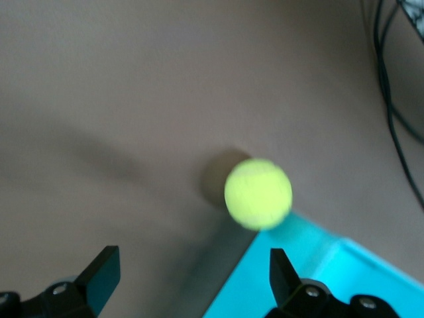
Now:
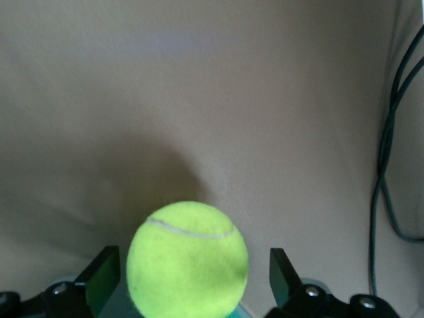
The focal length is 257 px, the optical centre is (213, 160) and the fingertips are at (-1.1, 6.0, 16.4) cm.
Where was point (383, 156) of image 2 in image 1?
[386, 90]
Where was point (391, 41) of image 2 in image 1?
[362, 10]
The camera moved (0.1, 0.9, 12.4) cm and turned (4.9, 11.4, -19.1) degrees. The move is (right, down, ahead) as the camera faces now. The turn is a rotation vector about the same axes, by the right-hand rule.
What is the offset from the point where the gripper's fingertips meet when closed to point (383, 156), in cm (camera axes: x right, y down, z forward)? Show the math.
In image 1: (386, 90)
Lens distortion: small
Without the rotation = (386, 90) rotated by (-4.9, -11.4, 19.1) degrees = (327, 164)
Parallax in x = 327 - 383 = -56 px
Pixels from centre = 327 - 213 = 114 px
Depth = (focal length · move right - pixels from centre · move ahead) / parallax = (257 · 0.1 - 114 · 12.4) / (-56) = (25.7 - 1413.6) / (-56) = -1387.9 / (-56) = 24.8 cm
Right of the camera ≈ 16.6 cm
Down from the camera ≈ -0.3 cm
From the fingertips = (right, down, depth) - fingertips = (16.6, -0.3, 24.8) - (-1.1, 6.0, 16.4) = (17.7, -6.3, 8.4) cm
Is that point where the fingertips would close? no
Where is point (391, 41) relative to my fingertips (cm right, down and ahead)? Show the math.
In image 1: (362, 10)
Lens distortion: small
Without the rotation = (362, 10) rotated by (-4.9, -11.4, 19.1) degrees = (328, 92)
Parallax in x = 328 - 391 = -63 px
Pixels from centre = 328 - 213 = 115 px
Depth = (focal length · move right - pixels from centre · move ahead) / parallax = (257 · 0.1 - 115 · 12.4) / (-63) = (25.7 - 1426) / (-63) = -1400.3 / (-63) = 22.2 cm
Right of the camera ≈ 15.5 cm
Down from the camera ≈ -10.4 cm
From the fingertips = (right, down, depth) - fingertips = (15.5, -10.4, 22.2) - (-1.1, 6.0, 16.4) = (16.6, -16.4, 5.8) cm
Is that point where the fingertips would close? no
